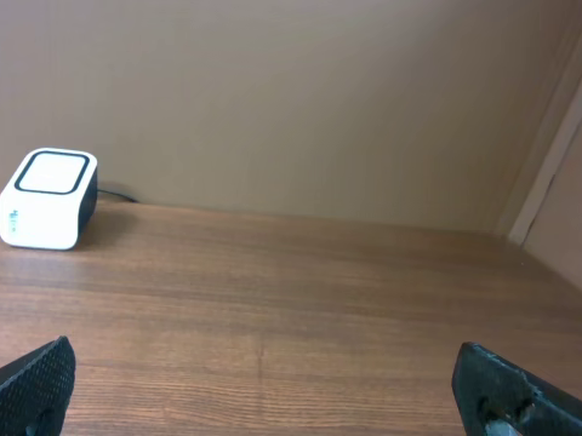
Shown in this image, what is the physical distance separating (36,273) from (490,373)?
0.455 m

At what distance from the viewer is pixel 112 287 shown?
41.0 centimetres

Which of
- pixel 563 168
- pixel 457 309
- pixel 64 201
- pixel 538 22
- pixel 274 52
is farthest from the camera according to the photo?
pixel 563 168

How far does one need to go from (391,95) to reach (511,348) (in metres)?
0.377

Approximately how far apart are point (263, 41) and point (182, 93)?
0.136 m

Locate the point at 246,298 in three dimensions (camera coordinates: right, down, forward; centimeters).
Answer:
(-5.0, 9.0, 43.6)

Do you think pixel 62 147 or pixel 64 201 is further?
pixel 62 147

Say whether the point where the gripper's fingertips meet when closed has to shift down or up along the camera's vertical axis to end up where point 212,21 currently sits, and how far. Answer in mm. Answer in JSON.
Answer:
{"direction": "up", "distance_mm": 300}

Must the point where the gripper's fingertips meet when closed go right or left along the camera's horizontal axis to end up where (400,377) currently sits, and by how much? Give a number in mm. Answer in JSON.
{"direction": "right", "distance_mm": 108}

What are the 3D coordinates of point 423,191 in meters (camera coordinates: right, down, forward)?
(0.225, -0.045, 0.686)

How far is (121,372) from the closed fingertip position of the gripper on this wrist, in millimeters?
272

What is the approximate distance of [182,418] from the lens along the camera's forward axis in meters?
0.287

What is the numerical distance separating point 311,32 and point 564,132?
44.1cm

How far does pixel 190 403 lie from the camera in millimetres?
300

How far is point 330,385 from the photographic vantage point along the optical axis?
0.345 m

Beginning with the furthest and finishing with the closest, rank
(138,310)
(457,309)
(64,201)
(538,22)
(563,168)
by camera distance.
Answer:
(563,168) → (538,22) → (457,309) → (64,201) → (138,310)

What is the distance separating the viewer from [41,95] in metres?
0.523

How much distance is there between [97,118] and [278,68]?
0.271m

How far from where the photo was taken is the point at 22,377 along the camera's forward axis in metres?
0.071

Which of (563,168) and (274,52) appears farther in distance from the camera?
(563,168)

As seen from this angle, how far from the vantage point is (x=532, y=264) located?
655 mm

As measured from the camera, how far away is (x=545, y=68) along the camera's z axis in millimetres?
626

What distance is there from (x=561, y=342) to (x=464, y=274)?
0.141m

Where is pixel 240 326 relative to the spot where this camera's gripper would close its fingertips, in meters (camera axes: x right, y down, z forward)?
(-0.044, 0.074, 0.297)

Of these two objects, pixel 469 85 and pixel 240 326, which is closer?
pixel 240 326

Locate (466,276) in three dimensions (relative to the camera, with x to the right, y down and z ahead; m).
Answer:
(0.247, 0.083, 0.574)

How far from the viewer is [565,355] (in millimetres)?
450
